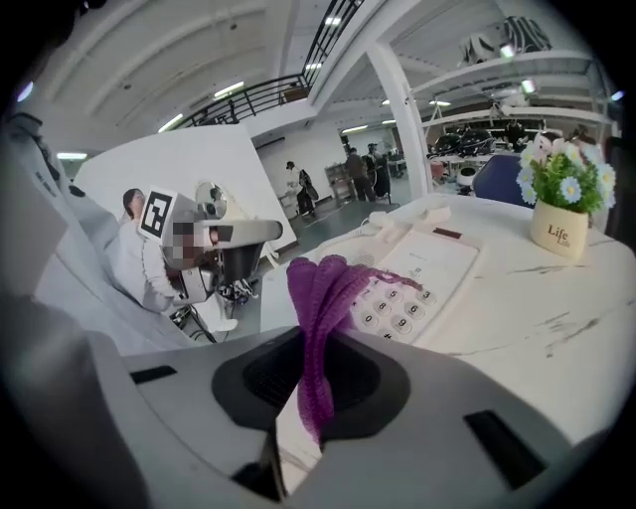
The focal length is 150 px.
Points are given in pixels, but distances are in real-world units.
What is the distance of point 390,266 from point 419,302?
2.43 inches

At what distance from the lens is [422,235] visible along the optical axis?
186mm

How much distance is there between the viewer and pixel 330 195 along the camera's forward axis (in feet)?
16.802

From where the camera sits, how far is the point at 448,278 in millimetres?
125

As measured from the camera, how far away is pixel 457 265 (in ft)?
0.417

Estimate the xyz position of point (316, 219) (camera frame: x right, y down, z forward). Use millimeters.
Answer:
(-21, -846, 3716)

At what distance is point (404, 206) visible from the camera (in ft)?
1.545

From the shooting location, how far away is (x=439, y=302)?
0.118m

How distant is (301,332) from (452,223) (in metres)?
0.404

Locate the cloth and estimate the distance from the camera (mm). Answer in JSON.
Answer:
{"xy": [323, 289], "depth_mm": 91}

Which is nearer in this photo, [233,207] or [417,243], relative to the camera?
[417,243]

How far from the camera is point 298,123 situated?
10.843ft

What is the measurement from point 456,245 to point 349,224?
2.642 meters

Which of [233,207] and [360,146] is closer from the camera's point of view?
[233,207]

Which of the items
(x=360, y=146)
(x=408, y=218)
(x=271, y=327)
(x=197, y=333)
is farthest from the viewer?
(x=360, y=146)

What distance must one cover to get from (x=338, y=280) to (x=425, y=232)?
17.4 cm

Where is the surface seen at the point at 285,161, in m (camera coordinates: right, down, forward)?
(-1.003, -2.897, 4.288)

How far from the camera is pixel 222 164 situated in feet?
5.680

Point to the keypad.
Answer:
[402,309]
